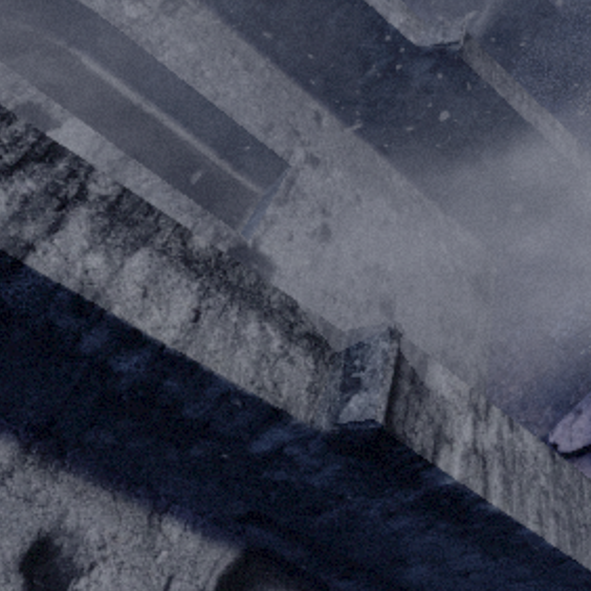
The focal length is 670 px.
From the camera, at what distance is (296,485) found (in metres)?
3.63

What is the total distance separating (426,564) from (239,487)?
1174 millimetres

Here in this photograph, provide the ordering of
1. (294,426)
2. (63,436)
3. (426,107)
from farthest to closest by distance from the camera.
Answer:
(426,107) > (63,436) > (294,426)

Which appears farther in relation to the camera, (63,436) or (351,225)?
(351,225)

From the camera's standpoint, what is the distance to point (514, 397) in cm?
581

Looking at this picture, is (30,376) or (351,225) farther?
(351,225)

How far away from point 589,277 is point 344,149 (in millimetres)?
2710

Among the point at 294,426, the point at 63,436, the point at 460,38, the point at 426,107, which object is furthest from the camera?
the point at 426,107

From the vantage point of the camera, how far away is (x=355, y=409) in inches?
124

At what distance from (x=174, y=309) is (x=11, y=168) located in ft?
2.83

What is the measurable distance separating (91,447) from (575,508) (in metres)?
2.66

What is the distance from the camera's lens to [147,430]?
3.57 m

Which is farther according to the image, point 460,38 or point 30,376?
point 460,38

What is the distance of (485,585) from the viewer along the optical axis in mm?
3942

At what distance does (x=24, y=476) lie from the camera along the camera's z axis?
3733 mm

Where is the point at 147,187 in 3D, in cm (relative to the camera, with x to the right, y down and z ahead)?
(-98, -78, 501)

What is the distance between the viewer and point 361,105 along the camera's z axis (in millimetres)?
6754

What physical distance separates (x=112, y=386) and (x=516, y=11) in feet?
29.1

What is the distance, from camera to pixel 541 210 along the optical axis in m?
6.98

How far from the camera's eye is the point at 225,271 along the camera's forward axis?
11.1ft

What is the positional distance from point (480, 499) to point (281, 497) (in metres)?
1.07

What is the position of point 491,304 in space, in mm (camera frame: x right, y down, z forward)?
(2122, 99, 6959)

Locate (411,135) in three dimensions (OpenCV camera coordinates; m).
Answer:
(1.23, -1.68, 6.81)
